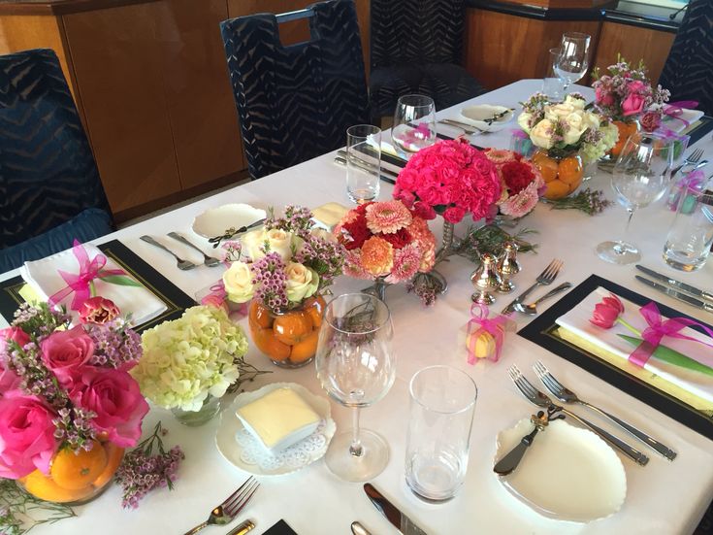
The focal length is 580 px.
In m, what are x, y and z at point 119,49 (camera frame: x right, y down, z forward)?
(-1.02, -0.95, 2.52)

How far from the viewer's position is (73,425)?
64 cm

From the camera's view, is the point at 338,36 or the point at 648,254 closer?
the point at 648,254

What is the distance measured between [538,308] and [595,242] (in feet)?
1.01

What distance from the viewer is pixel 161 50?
2665 millimetres

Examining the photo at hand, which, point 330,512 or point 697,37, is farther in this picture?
point 697,37

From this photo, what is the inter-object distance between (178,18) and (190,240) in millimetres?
1832

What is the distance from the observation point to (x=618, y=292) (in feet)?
3.65

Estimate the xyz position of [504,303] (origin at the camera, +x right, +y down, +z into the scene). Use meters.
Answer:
(0.28, 0.07, 1.09)

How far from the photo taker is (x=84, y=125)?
2.56 metres

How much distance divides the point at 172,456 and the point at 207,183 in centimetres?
257

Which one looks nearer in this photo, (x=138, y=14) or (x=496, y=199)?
(x=496, y=199)

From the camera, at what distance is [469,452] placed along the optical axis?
2.63 feet

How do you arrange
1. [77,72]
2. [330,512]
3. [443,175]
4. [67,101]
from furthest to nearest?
[77,72], [67,101], [443,175], [330,512]

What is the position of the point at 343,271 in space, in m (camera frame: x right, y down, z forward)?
(-0.02, 0.01, 0.99)

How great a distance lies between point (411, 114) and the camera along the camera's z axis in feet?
4.50

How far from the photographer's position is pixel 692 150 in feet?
5.52

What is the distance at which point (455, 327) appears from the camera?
3.38 ft

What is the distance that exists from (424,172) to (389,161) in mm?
557

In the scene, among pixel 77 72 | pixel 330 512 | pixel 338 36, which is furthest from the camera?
pixel 77 72

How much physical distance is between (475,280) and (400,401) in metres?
0.34

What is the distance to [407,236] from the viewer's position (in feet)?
3.30

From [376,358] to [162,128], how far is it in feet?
8.03
